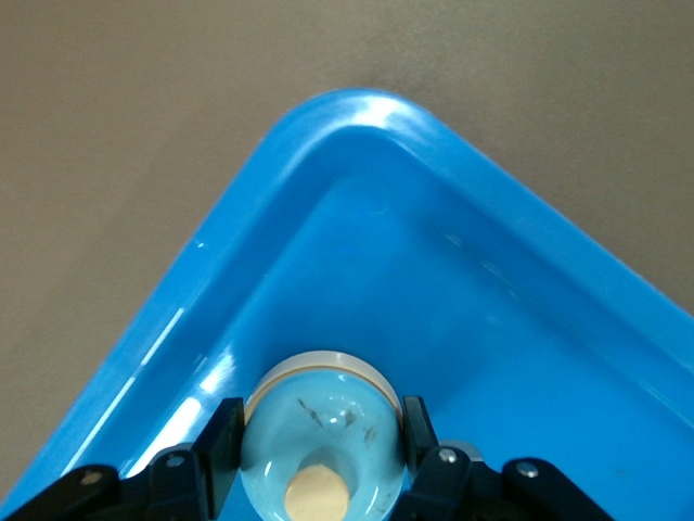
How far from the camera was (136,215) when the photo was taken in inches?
6.68

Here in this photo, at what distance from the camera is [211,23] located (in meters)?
0.163

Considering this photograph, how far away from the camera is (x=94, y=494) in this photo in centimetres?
9.8

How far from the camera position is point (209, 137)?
0.167 metres

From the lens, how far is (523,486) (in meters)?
0.098

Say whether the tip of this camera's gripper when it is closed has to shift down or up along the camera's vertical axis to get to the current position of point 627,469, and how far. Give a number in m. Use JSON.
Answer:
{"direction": "down", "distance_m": 0.025}

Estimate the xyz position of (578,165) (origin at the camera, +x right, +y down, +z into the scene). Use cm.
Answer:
(9.0, -3.8, 16.4)

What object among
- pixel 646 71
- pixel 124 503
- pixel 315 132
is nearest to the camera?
pixel 124 503

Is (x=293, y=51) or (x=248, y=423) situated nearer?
(x=248, y=423)

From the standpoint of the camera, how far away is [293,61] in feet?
0.536

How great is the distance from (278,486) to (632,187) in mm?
170

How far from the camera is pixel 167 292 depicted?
5.36 inches

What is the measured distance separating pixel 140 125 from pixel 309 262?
0.087m

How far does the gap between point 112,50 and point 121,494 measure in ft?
0.523

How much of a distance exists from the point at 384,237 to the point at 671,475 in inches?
5.99

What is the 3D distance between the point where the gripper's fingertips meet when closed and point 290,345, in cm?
3.0

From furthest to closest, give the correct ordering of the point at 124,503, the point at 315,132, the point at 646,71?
the point at 646,71 > the point at 315,132 > the point at 124,503

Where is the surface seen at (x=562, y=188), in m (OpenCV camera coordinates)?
(0.084, -0.029, 0.164)

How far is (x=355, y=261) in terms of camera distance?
167 millimetres

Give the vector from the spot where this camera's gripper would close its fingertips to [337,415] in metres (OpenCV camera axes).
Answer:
(0.007, -0.012, -0.033)

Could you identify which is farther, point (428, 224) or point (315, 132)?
point (428, 224)

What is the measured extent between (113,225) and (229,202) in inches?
2.69

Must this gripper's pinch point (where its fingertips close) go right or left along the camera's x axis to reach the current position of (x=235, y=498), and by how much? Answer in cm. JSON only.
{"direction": "left", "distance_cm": 3.7}

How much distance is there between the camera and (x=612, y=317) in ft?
0.462

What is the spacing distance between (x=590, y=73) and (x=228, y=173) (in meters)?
0.147

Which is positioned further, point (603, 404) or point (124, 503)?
point (603, 404)

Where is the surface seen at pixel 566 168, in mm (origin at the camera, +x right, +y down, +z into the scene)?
(85, -37, 164)
